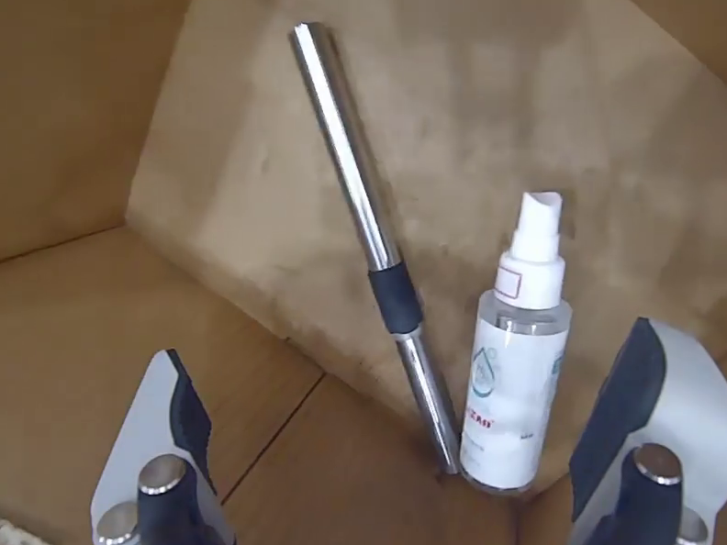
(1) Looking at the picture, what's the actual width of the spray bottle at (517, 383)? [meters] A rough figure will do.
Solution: The real width of the spray bottle at (517, 383) is roughly 0.04 meters.
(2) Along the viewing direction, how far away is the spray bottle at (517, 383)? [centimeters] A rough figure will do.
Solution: The estimated depth of the spray bottle at (517, 383) from the camera is 20 centimeters.
